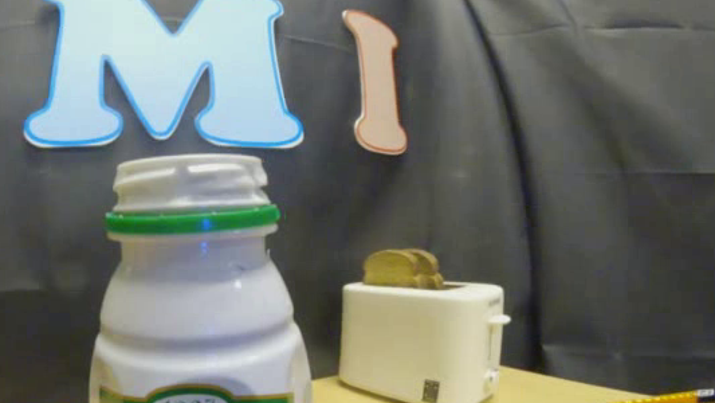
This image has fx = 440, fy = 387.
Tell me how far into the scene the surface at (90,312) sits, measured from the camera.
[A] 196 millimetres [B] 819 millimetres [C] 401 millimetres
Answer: [C]
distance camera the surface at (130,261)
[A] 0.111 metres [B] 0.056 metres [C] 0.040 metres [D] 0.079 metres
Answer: [D]
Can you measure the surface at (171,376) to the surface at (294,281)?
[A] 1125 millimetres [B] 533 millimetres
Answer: [B]
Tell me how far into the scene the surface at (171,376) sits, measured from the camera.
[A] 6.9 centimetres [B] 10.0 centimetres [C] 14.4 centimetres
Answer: [A]
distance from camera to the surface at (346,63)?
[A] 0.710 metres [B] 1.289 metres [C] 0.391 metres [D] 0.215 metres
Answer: [A]
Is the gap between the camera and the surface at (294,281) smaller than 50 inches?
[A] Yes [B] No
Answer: [A]
